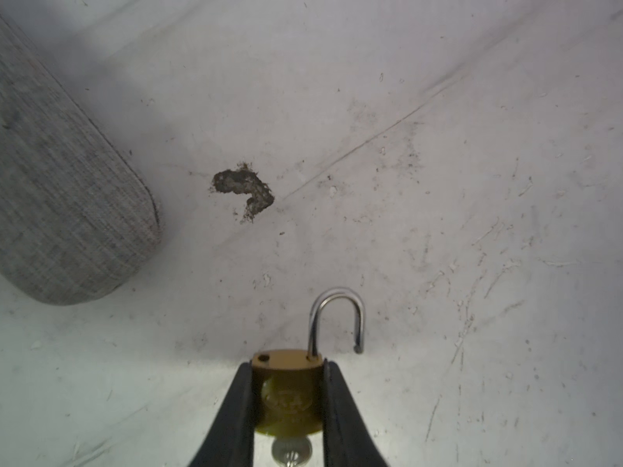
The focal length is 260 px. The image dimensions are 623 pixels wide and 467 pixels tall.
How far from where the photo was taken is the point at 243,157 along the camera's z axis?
0.13 metres

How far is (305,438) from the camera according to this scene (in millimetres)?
65

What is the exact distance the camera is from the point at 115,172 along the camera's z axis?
0.315ft

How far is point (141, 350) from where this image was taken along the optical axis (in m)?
0.12

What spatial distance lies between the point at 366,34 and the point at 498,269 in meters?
0.14

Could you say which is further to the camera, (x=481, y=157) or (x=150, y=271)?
(x=481, y=157)

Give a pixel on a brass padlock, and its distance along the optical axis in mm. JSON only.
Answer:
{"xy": [288, 399], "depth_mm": 75}

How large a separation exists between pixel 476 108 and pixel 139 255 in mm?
180

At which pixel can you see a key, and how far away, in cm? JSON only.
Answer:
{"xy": [292, 450], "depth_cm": 6.2}

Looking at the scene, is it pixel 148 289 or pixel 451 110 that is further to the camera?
pixel 451 110

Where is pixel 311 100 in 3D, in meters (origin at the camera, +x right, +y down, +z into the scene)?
(-0.001, -0.066, 0.139)

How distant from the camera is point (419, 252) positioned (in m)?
0.14

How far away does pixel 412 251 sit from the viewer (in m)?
0.14

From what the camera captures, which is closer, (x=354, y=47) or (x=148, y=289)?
(x=148, y=289)

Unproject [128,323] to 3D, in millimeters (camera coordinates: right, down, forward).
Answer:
(-89, 41, 121)

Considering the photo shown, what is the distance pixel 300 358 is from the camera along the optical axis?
9.2 cm

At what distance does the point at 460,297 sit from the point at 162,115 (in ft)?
0.58

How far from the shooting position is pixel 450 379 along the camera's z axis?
13.9 cm

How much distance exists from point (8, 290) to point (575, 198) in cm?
29.3
